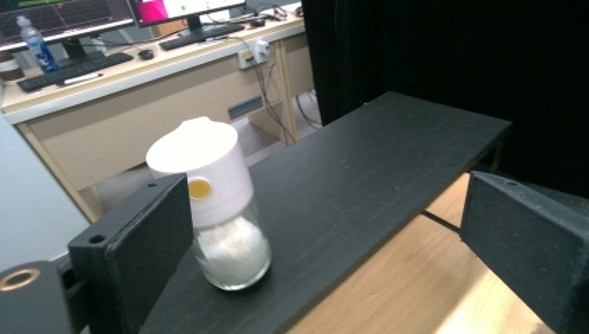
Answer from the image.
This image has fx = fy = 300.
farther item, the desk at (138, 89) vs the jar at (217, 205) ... The desk
